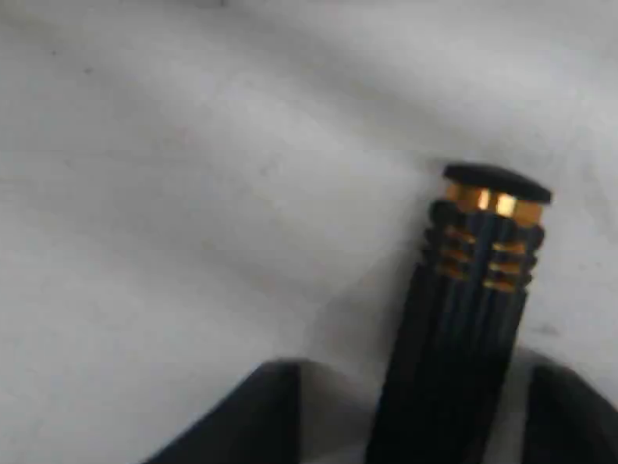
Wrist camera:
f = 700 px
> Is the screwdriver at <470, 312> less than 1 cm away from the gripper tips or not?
no
